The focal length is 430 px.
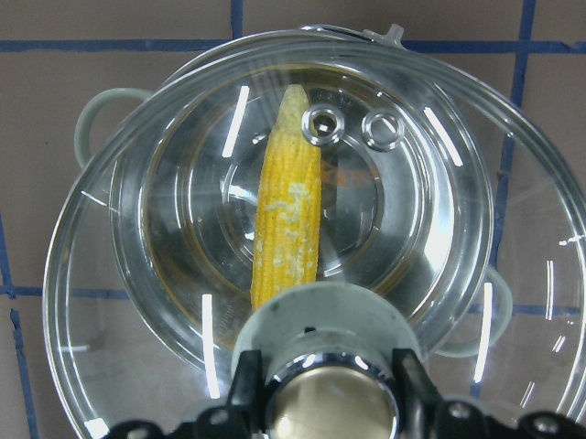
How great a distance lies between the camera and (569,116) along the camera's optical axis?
0.354m

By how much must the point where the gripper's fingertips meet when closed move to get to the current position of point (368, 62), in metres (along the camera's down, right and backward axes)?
(-0.125, 0.020, -0.022)

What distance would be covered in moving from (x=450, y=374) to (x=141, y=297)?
0.316m

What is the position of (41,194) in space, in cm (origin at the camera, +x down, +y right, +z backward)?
(-2.4, -24.1, -40.4)

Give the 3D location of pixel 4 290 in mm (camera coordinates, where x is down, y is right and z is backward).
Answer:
(73, -297, -433)

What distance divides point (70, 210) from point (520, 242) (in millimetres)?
360

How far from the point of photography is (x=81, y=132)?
0.934 ft

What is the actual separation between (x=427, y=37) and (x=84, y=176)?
289 mm

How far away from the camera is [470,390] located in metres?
0.427

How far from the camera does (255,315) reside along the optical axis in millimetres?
154

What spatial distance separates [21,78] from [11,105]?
0.027m

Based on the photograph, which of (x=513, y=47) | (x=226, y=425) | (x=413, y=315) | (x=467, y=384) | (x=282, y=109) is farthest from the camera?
(x=467, y=384)

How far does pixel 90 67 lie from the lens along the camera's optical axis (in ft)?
1.216

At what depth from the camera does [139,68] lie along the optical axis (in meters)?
0.368

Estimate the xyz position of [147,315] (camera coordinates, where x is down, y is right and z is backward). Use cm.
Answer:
(6.0, -9.1, -26.3)

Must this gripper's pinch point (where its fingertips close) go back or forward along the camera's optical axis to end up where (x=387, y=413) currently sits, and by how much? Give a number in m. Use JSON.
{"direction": "back", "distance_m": 0.034}

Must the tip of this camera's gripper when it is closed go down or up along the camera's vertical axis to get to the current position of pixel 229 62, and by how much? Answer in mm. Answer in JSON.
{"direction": "up", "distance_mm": 121}

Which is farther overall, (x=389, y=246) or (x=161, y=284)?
(x=389, y=246)

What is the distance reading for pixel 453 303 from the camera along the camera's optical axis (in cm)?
27.4

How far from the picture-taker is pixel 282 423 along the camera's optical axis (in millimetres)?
125

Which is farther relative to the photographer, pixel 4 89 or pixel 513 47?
pixel 4 89

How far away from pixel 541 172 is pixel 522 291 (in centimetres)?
25.7

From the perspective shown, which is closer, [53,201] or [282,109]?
[282,109]

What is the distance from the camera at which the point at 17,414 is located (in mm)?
472

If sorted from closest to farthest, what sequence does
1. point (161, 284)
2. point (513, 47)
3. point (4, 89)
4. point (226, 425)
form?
point (226, 425)
point (161, 284)
point (513, 47)
point (4, 89)

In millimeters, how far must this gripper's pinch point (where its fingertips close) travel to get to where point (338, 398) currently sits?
36

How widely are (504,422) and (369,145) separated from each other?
13.57 inches
